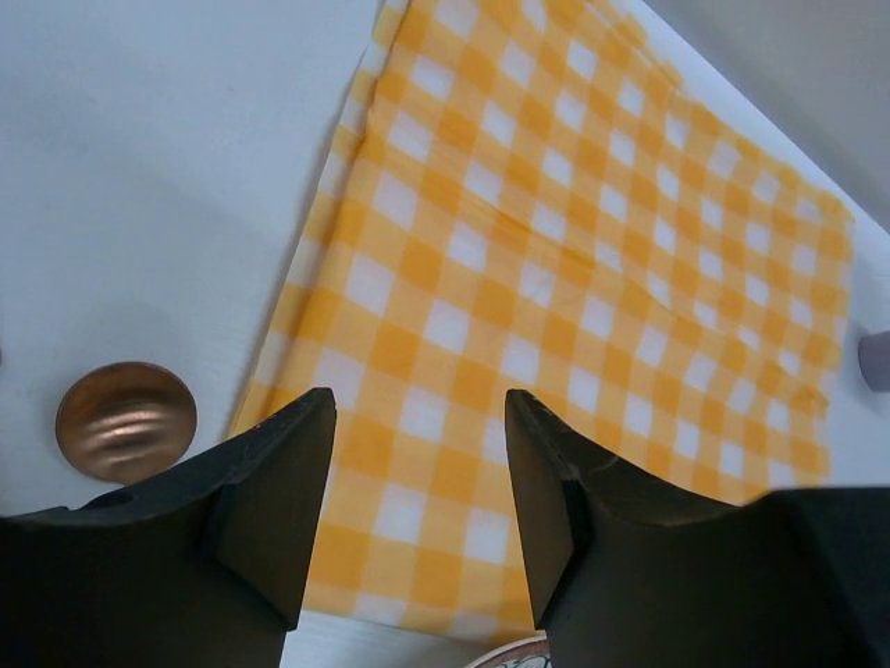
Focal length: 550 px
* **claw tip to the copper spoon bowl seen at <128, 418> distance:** 5.1 inches.
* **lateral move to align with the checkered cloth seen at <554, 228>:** Right by 3.0 inches.
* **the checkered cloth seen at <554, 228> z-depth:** 13.9 inches.
